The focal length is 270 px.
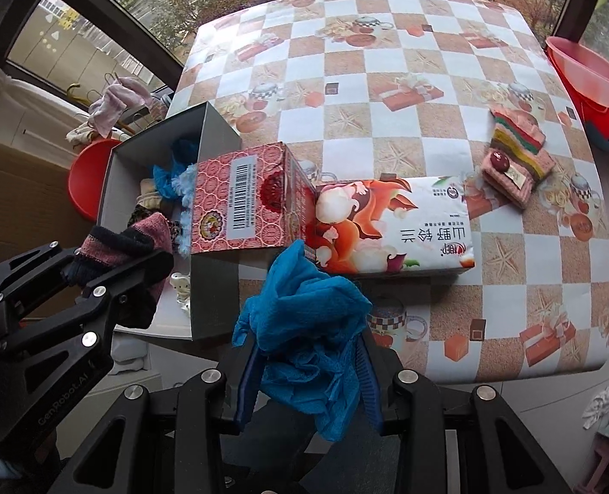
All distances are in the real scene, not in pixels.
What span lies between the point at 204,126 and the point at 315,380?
0.29 m

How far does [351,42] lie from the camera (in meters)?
0.35

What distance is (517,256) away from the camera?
9.72 inches

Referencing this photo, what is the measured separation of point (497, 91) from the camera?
27.7 cm

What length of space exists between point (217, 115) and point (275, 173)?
204 millimetres

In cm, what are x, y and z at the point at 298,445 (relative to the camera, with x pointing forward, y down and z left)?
(34.8, 32.8, 1.1)

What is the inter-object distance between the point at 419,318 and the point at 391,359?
0.697ft

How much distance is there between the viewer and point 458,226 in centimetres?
21.7

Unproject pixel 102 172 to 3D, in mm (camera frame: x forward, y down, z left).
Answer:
(677, -260, 681)

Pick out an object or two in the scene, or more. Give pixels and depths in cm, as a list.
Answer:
- crumpled blue cloth (307, 329): 9.4 cm
- red carton (242, 201): 18.0 cm

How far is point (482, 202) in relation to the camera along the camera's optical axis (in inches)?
10.63

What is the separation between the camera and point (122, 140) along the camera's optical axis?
3.338 feet

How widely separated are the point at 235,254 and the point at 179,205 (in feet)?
0.81

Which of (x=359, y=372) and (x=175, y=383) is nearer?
(x=359, y=372)

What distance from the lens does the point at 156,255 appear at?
0.13 meters

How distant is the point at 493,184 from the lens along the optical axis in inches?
10.32

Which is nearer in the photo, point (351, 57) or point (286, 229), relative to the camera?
point (286, 229)

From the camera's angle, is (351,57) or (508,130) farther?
(351,57)
